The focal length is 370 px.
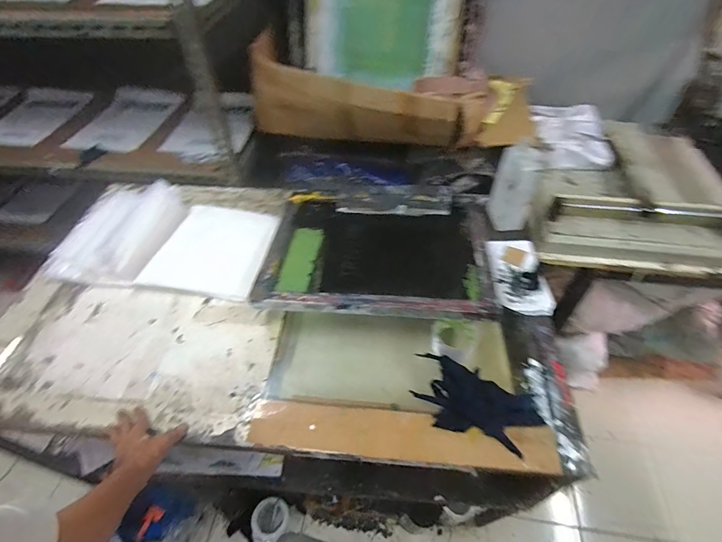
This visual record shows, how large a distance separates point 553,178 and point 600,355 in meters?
0.682

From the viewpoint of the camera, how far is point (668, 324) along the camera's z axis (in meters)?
1.310

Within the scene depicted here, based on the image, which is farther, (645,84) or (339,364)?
(645,84)

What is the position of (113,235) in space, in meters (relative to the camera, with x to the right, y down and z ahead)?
(-0.550, -0.078, 0.834)

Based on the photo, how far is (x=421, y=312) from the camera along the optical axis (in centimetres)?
73.3

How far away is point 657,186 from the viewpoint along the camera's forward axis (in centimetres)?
100.6

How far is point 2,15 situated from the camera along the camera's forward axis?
2.815 feet

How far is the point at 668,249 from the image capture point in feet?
2.983

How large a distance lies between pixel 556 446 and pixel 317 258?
59.7 centimetres

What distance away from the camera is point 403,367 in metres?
0.756

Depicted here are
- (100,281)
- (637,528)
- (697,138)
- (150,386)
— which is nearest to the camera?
(150,386)

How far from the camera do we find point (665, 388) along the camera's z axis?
1.495m

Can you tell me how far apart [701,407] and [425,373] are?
1.439m

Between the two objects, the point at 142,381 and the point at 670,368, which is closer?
the point at 142,381

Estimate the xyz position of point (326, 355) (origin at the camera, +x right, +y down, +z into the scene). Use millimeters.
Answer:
(-73, 178, 793)

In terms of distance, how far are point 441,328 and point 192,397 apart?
0.507m

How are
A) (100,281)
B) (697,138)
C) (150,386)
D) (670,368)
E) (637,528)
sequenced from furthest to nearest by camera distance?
(670,368) > (637,528) > (697,138) > (100,281) > (150,386)

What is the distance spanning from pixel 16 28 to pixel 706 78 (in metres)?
1.750

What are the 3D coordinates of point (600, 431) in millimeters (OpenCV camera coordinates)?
(899, 603, 1390)

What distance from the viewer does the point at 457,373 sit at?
69.8cm

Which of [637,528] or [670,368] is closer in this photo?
[637,528]

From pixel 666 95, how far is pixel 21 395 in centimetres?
190.1

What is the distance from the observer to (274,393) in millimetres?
712
